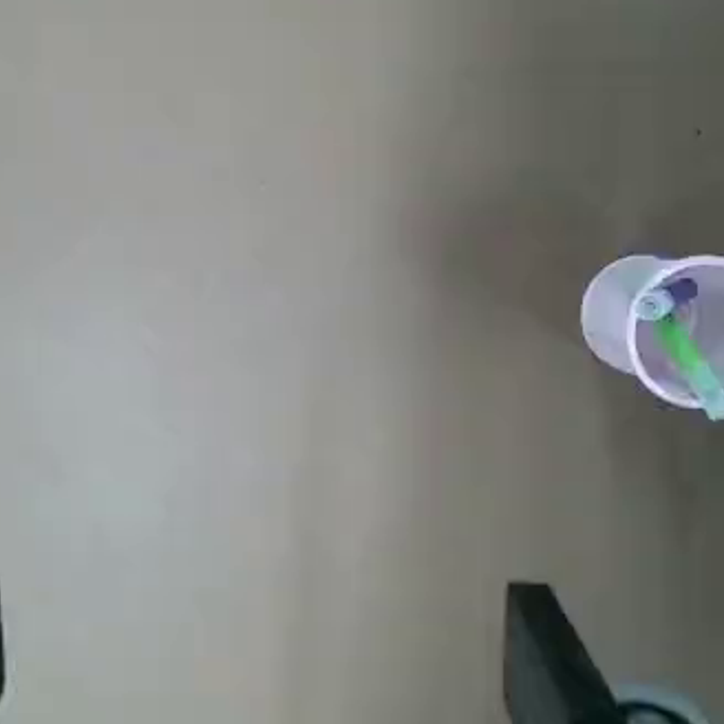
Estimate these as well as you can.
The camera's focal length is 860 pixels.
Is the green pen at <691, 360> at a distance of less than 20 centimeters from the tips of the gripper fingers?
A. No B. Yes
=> A
